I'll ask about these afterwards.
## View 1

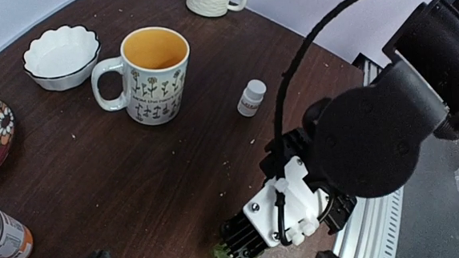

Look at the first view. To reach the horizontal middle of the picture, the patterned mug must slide right.
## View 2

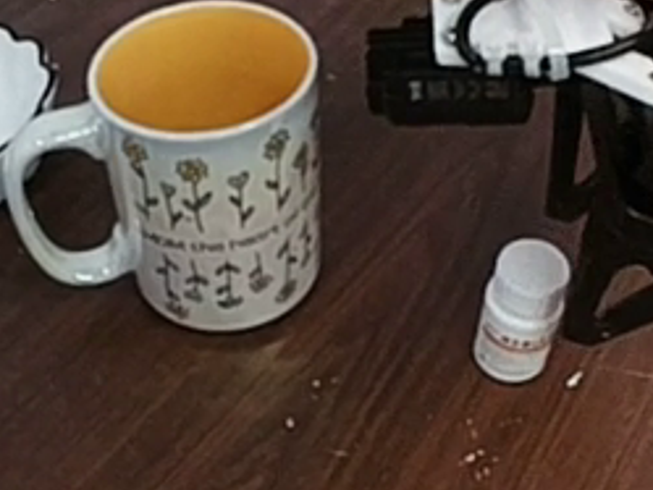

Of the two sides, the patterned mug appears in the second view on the left.
